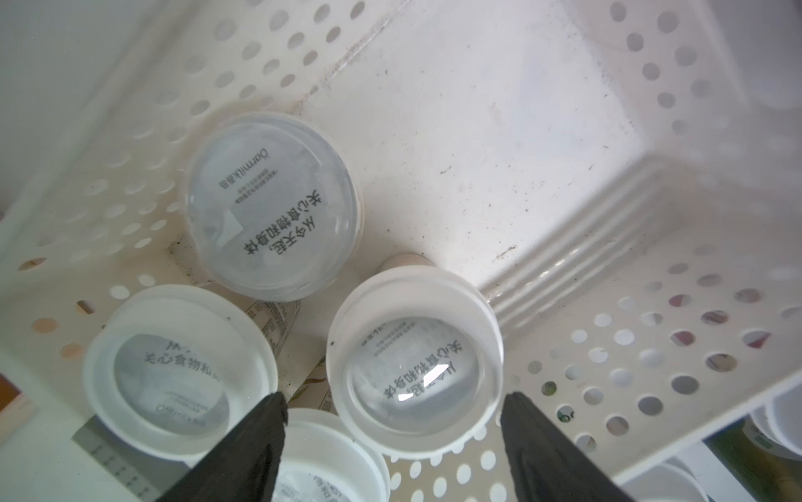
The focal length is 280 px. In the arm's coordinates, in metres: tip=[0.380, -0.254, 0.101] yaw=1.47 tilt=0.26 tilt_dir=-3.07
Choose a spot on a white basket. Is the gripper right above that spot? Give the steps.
White basket: at (466, 101)
Spot straight below the gripper: (398, 379)
Offset right in the picture: about 0.035 m
Offset up in the picture: about 0.109 m
Picture right, in the arm's axes = (cos(yaw), sin(yaw)) = (cos(1.47), sin(1.47)) = (0.101, 0.995)
Picture up, in the arm's axes = (-sin(yaw), cos(yaw)) = (-0.995, 0.101)
Move = offset right * picture right + offset up * picture up = 0.035 * (0.101, 0.995) + 0.109 * (-0.995, 0.101) = (-0.105, 0.046) m
New position = tip + move = (0.380, -0.254) + (-0.105, 0.046) = (0.275, -0.208) m
Length of the move = sqrt((-0.105)^2 + 0.046^2) = 0.115 m
Lined up (within 0.02 m)? 0.115 >= 0.02, so no
